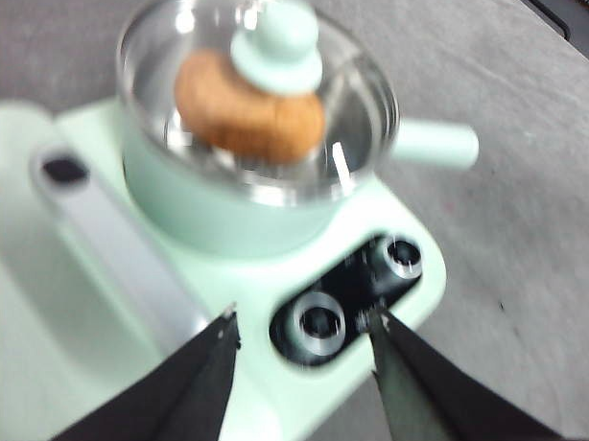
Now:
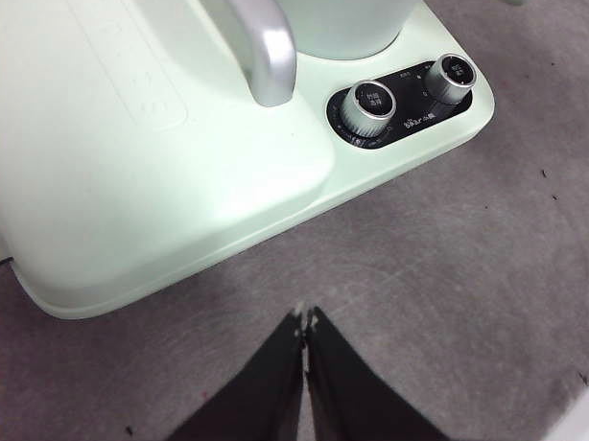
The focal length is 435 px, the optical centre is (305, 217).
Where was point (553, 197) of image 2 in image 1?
[516, 333]
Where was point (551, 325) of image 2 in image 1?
out of view
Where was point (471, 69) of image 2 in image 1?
[417, 249]
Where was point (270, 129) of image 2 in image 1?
hidden
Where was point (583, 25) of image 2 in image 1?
[517, 118]
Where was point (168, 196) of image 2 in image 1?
out of view
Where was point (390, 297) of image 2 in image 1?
out of view
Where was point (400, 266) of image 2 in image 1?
out of view
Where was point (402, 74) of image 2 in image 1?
[347, 262]
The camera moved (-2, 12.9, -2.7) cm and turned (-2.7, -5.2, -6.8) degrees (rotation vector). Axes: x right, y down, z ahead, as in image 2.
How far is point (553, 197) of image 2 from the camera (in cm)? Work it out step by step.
Same point in image 1: (516, 333)
Lens distortion: small
With the camera's turn undone = (516, 333) rotated by (2.7, 5.2, 6.8) degrees = (549, 344)
Disparity in y = 344 - 197 = 147 px
Pixels from centre = 344 - 217 = 127 px
Depth = (focal length * move down - pixels from centre * move ahead) / disparity = (435 * 12.9 - 127 * (-2.7)) / 147 = (5611.5 - (-342.9)) / 147 = 5954.4 / 147 = 40.5 cm
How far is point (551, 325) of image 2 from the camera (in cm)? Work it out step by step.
Same point in image 1: out of view, so can't triangulate
Depth: about 34.5 cm
